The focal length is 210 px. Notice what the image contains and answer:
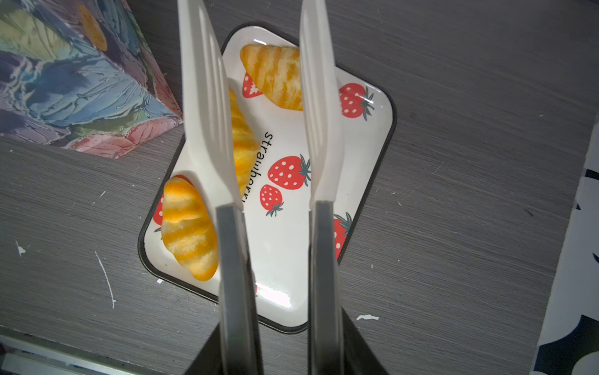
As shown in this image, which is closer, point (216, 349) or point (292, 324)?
point (216, 349)

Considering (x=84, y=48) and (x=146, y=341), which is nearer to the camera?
(x=84, y=48)

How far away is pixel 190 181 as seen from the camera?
0.296 metres

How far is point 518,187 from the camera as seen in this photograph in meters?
0.335

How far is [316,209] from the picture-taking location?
0.227 feet

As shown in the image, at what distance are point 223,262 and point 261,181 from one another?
0.242 m

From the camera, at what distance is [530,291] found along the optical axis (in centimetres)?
33.5

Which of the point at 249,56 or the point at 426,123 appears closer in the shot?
the point at 249,56

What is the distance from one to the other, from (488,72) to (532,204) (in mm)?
208

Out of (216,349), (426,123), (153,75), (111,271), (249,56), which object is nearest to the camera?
(216,349)

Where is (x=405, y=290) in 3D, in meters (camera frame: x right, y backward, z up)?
(0.184, -0.322, -0.145)

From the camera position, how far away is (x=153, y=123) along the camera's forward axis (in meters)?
0.266

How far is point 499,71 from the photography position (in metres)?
0.334

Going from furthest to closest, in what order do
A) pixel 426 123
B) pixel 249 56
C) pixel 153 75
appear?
pixel 426 123, pixel 249 56, pixel 153 75

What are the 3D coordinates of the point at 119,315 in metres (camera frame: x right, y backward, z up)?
(-0.234, -0.297, -0.167)

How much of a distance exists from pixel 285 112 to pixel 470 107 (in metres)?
0.293

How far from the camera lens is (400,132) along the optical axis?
32.2cm

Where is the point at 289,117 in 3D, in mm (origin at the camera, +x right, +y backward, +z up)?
(5, -308, 98)

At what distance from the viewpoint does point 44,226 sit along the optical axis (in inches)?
11.46

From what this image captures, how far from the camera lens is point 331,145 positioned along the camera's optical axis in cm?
7.1

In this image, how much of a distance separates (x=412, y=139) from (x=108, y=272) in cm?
48.1

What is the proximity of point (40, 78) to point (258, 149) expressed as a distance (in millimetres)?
190

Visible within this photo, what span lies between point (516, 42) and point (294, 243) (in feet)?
1.516
